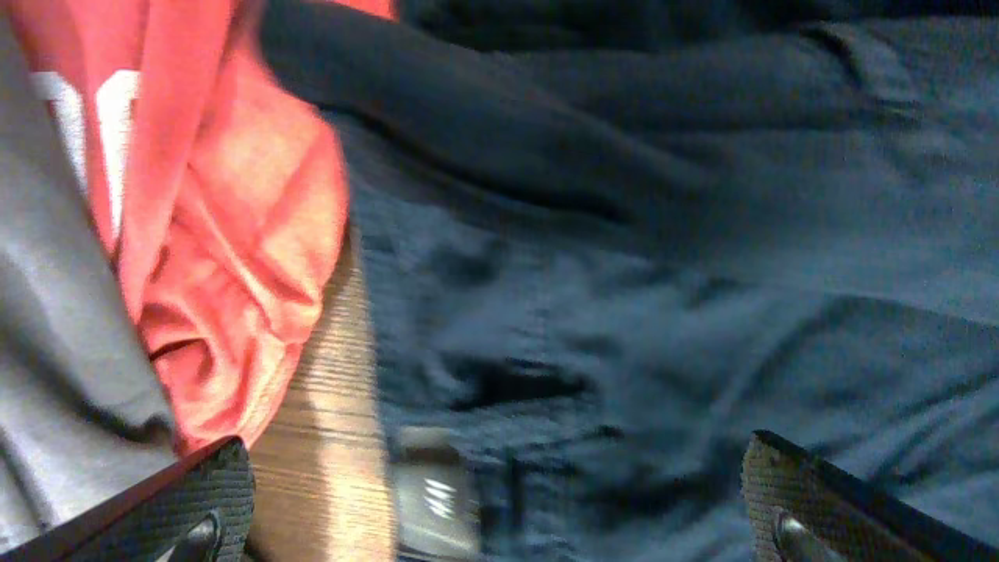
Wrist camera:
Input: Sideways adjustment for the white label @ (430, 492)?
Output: 1.0 inches left.
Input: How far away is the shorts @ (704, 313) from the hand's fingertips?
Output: 4.2 inches.
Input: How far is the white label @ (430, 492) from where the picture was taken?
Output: 7.5 inches.
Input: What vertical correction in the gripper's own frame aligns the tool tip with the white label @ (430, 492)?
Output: 3.2 inches down.
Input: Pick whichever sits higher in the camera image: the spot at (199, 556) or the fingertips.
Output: The fingertips.
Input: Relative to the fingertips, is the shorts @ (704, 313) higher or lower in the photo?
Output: Higher.
